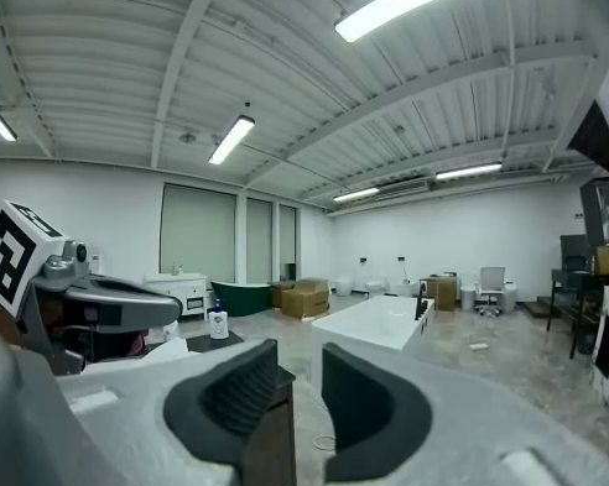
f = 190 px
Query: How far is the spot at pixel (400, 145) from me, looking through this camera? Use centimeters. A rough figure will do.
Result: 278 cm
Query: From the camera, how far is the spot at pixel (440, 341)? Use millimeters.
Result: 1983 mm
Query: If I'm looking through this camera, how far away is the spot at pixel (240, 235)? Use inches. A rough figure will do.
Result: 162 in
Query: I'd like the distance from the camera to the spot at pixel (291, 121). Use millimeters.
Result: 2311 mm
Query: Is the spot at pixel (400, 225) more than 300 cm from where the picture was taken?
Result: yes
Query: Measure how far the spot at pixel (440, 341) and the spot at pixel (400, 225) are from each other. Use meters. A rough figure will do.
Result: 3.34 m
